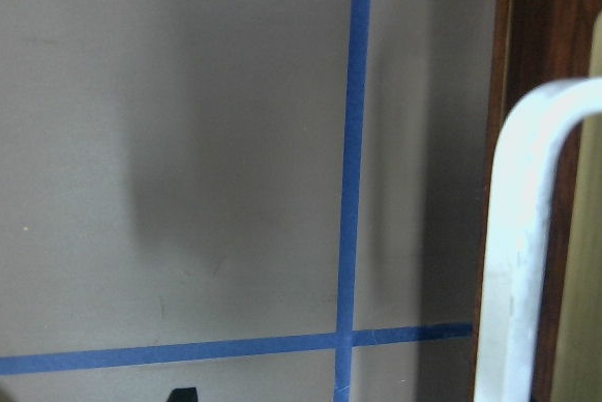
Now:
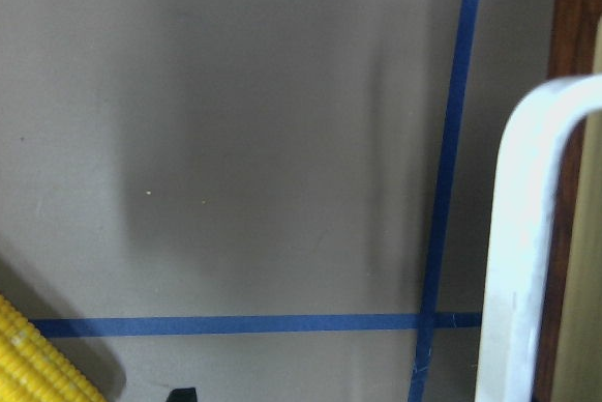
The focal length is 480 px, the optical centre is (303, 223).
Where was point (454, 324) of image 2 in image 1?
[373, 344]
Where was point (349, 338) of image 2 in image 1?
[260, 364]
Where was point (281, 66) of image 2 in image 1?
[159, 93]
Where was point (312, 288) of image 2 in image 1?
[216, 316]
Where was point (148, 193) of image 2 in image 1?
[28, 230]
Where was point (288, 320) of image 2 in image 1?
[192, 350]
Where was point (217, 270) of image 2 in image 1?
[111, 304]
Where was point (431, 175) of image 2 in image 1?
[334, 194]
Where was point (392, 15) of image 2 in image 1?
[276, 32]
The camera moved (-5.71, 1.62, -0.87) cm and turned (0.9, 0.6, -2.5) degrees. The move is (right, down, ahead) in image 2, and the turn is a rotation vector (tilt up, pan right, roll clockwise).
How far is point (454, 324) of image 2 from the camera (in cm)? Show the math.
Same point in image 1: (373, 344)
Lens distortion: small
Corrected for the turn = (373, 344) rotated by (-0.9, -0.6, 2.5) degrees = (363, 355)
Shift in x = 363 - 454 = -91 px
Pixels from centre = 363 - 303 = 60 px
Depth = (focal length * move right - pixels from centre * move ahead) / shift = (480 * (-5.71) - 60 * (-0.87)) / (-91) = (-2740.8 - (-52.2)) / (-91) = -2688.6 / (-91) = 29.5 cm
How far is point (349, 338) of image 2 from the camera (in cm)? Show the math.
Same point in image 1: (260, 364)
Lens distortion: small
Corrected for the turn = (260, 364) rotated by (-0.9, -0.6, 2.5) degrees = (248, 370)
Shift in x = 248 - 349 = -101 px
Pixels from centre = 248 - 303 = -55 px
Depth = (focal length * move right - pixels from centre * move ahead) / shift = (480 * (-5.71) - (-55) * (-0.87)) / (-101) = (-2740.8 - 47.85) / (-101) = -2788.65 / (-101) = 27.6 cm
